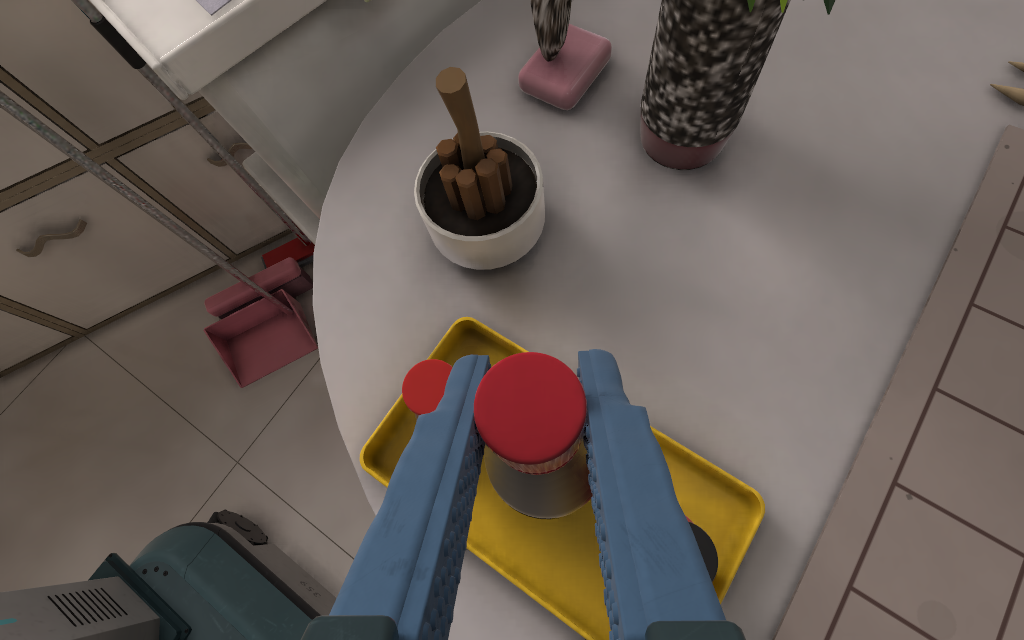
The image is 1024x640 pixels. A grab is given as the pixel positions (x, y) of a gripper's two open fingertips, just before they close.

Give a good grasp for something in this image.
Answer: [[430, 129], [492, 113]]

